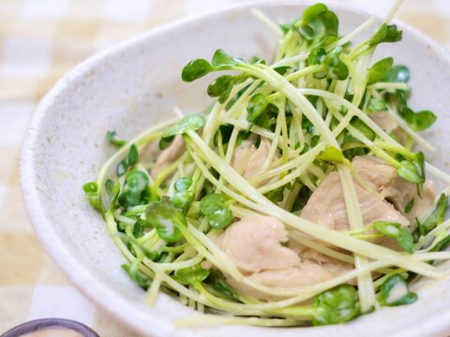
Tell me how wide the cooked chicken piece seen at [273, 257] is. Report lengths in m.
0.022 meters, roughly.

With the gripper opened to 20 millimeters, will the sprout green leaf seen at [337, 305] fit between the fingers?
yes

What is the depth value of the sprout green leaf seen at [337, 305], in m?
Approximately 0.217 meters.

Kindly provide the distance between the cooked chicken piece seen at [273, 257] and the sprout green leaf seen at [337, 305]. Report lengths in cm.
Estimated: 2.2 centimeters.

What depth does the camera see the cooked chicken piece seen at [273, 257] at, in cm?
I'd estimate 22.4 centimeters.

